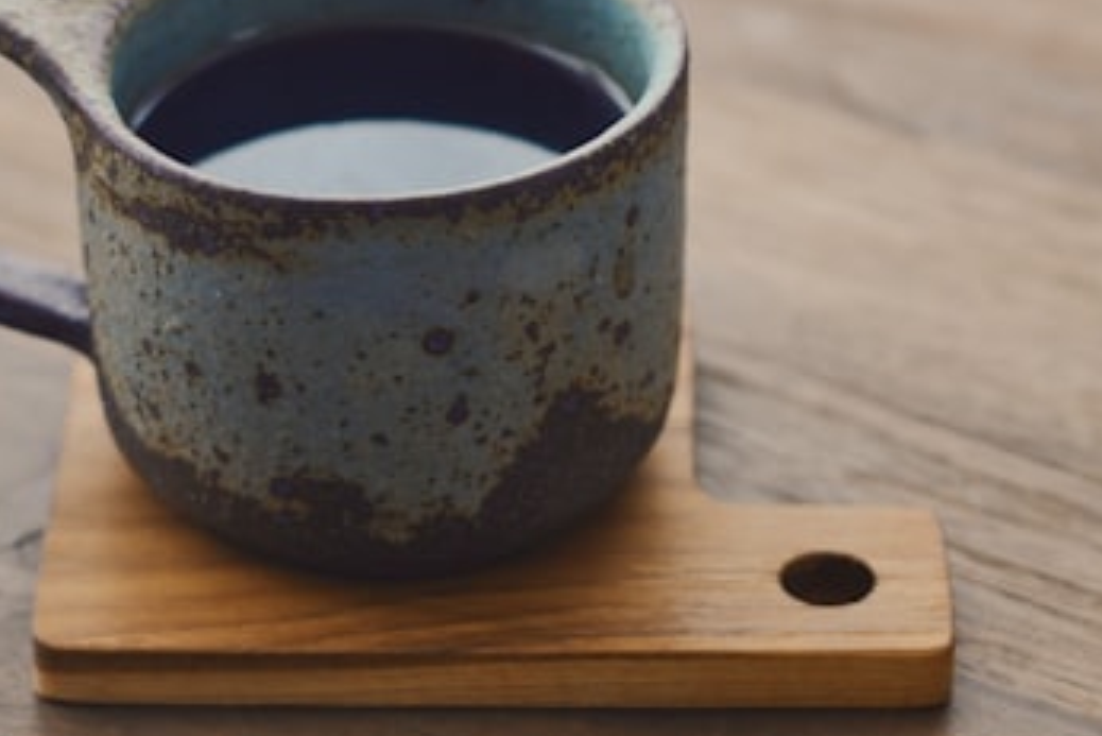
| max dimension of the wooden coaster (mm) | 131 |
